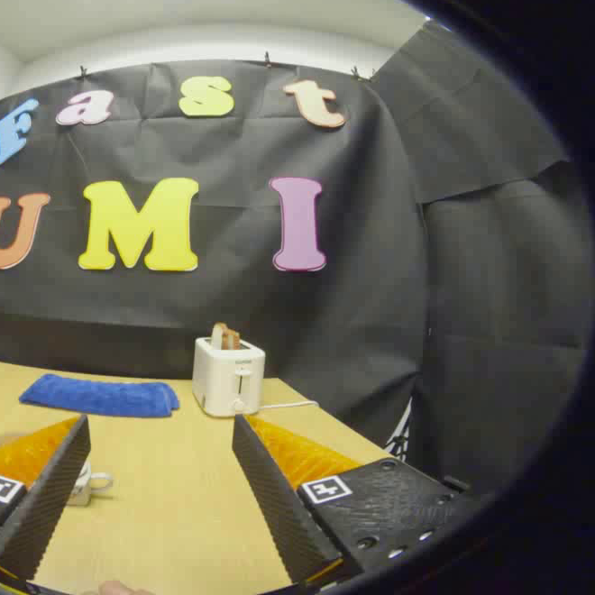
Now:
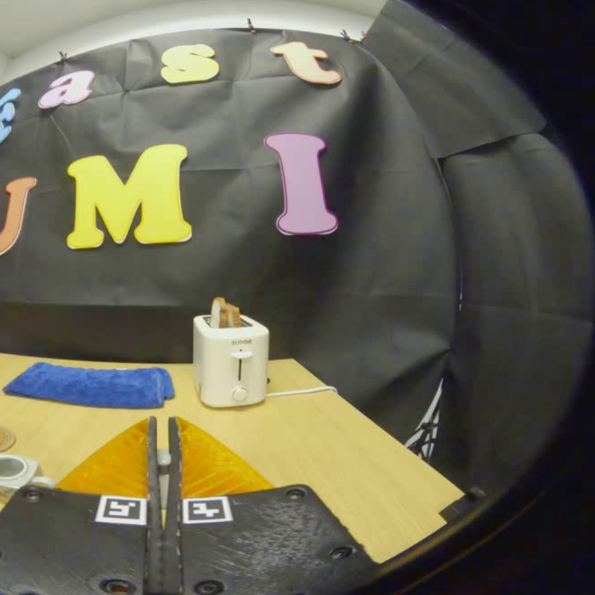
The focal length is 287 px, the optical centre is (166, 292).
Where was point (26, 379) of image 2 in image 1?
[39, 389]
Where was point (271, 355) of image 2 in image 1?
[265, 374]
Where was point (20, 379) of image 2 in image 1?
[33, 389]
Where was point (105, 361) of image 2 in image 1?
[107, 374]
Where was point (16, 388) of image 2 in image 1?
[32, 397]
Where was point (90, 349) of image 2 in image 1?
[94, 363]
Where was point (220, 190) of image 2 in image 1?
[225, 226]
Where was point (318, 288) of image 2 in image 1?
[305, 317]
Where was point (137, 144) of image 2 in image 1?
[152, 174]
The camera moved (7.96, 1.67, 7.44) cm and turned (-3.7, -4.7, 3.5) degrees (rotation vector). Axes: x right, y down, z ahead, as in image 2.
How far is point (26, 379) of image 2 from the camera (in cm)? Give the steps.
In image 1: (39, 389)
Lens distortion: too large to triangulate
Depth by eye ≈ 58.6 cm
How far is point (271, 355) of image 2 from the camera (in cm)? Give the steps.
In image 1: (265, 374)
Lens distortion: too large to triangulate
Depth by eye ≈ 71.9 cm
